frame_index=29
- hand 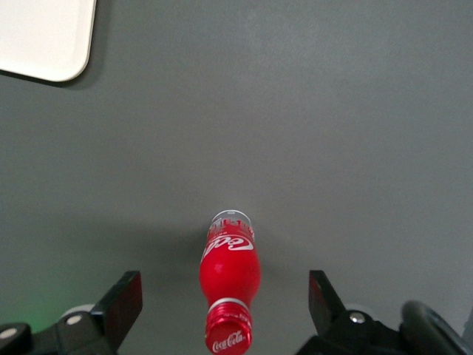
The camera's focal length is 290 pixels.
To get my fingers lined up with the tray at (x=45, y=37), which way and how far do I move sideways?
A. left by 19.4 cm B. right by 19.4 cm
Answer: A.
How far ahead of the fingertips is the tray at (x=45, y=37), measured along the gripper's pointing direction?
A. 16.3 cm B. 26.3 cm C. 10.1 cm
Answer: A.
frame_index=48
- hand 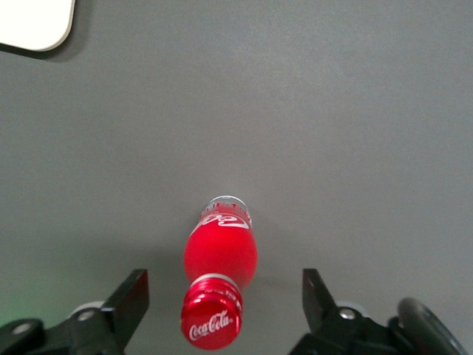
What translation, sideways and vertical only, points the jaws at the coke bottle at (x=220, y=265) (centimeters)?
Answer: Left by 0.1 cm / up by 0.7 cm
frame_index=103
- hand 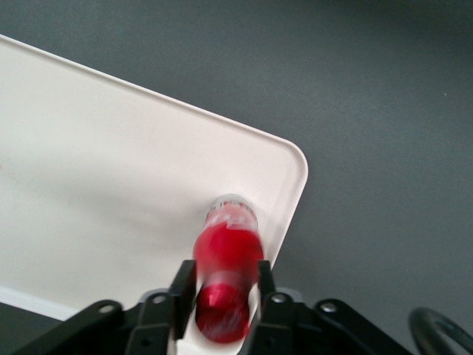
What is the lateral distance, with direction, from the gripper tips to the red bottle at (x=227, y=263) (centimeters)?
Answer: Right by 0.4 cm
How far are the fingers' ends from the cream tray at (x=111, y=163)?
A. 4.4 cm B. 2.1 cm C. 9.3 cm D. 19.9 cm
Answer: D.
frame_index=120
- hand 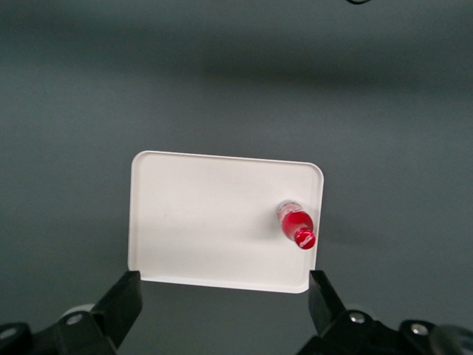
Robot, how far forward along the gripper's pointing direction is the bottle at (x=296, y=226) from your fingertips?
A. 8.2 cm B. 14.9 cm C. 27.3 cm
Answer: C.
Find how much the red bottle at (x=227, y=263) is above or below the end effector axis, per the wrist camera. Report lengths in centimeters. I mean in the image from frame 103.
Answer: Up by 0.9 cm
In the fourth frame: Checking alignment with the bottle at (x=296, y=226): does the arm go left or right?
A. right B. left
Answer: A.
